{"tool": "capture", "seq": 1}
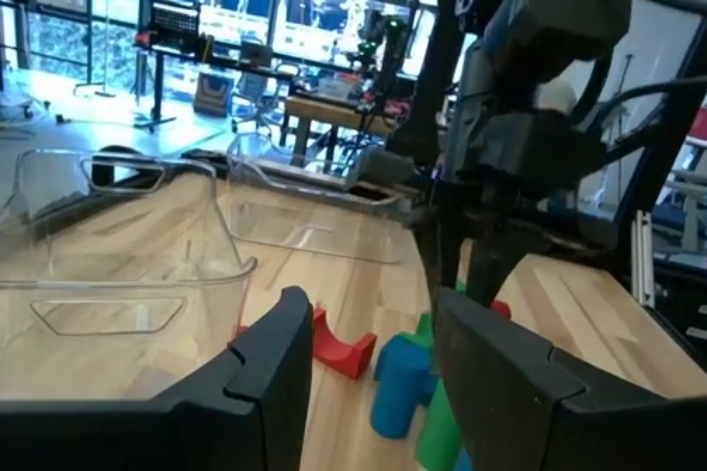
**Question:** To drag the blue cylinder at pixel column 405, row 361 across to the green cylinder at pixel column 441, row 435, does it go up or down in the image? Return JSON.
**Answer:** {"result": "down"}

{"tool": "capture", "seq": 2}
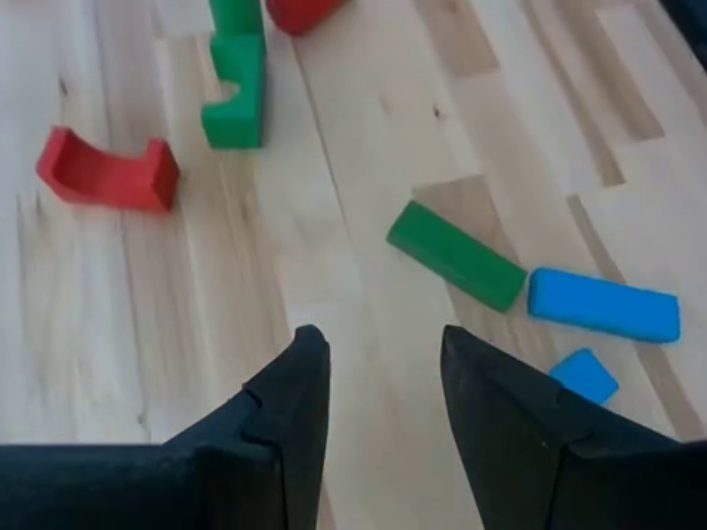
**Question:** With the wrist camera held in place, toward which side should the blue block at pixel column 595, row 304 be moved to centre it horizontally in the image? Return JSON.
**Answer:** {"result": "left"}

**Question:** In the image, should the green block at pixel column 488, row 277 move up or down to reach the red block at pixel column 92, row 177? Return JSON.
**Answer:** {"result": "up"}

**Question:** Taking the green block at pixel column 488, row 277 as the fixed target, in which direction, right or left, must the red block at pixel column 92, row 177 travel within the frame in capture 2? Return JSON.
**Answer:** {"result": "right"}

